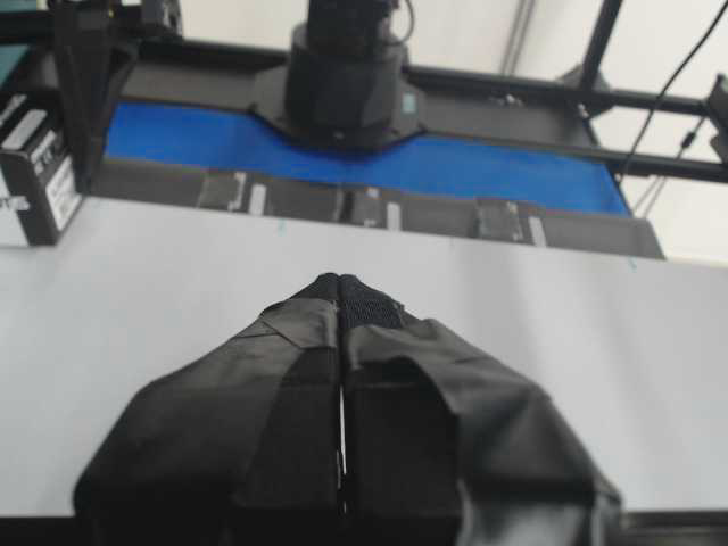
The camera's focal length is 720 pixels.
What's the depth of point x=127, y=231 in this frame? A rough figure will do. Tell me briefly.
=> The distance between the lens and point x=127, y=231 is 41cm.
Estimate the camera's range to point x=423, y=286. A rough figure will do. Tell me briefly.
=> From where the picture was taken, point x=423, y=286 is about 40cm away.
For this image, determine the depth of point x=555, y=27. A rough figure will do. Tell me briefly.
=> From where the picture was taken, point x=555, y=27 is about 148cm away.
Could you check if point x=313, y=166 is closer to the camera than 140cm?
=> yes
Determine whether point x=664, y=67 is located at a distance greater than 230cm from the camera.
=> no
